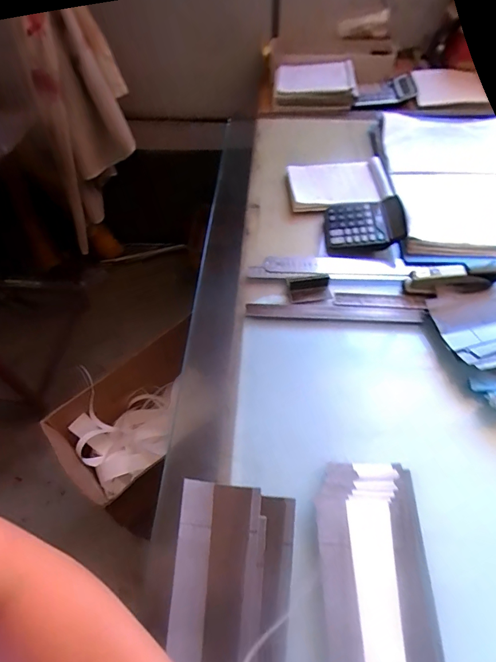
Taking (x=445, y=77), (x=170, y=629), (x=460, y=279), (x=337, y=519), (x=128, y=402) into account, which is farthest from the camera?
(x=445, y=77)

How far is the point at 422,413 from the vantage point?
572mm

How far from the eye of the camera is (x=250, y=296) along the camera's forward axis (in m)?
0.679

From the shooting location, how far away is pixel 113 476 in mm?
947

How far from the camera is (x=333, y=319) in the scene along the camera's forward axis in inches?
26.03

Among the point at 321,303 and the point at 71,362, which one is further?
the point at 71,362

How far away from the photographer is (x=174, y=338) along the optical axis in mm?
1001

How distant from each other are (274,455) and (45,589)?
312 millimetres

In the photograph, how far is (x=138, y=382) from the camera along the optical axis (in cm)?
103.8

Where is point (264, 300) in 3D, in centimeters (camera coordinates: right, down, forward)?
(2.9, -5.3, 68.2)

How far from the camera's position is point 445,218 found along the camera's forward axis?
88.8 centimetres

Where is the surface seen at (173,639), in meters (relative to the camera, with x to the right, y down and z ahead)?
(-0.077, 0.316, 0.404)

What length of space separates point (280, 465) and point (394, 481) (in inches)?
5.65

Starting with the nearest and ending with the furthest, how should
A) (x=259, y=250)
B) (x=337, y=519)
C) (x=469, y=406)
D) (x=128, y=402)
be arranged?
(x=337, y=519)
(x=469, y=406)
(x=259, y=250)
(x=128, y=402)

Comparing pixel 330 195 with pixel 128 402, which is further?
pixel 128 402

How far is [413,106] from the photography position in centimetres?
118.8

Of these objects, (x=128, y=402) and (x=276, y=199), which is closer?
(x=276, y=199)

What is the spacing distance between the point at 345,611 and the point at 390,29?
1.708 meters

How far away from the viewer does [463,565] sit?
0.457m

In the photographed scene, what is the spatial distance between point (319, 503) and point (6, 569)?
0.332m

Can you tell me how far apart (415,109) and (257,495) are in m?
1.221

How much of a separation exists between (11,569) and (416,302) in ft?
2.156

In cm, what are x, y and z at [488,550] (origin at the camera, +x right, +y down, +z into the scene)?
(28.6, 26.1, 46.6)
